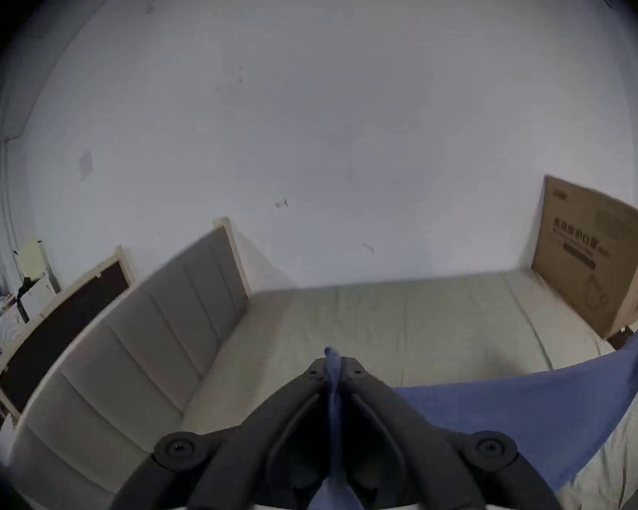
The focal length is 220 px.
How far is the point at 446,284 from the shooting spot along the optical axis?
85.2cm

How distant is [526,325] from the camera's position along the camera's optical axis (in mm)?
517

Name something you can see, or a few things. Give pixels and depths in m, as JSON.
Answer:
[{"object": "beige bed", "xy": [404, 324], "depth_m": 0.684}]

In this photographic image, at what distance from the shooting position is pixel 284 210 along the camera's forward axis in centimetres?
89.2

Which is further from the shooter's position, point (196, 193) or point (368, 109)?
point (196, 193)

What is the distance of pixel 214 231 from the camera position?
82.8cm

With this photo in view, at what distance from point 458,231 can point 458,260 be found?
0.463ft

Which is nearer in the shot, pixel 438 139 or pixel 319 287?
pixel 438 139

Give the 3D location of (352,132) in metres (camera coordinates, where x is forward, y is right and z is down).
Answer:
(0.734, 0.115, -0.454)

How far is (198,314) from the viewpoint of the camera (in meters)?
0.64

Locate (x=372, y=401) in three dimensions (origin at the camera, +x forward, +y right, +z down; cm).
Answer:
(6.7, 1.9, 5.3)

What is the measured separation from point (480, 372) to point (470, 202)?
67.1cm

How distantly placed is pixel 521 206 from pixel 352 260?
2.833 ft

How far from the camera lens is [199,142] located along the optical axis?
798mm

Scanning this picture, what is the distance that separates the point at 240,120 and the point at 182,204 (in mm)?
474

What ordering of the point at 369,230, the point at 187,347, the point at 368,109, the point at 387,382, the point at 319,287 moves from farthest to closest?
1. the point at 319,287
2. the point at 369,230
3. the point at 368,109
4. the point at 187,347
5. the point at 387,382

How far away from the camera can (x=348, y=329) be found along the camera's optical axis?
713 millimetres

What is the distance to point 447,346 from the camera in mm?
553
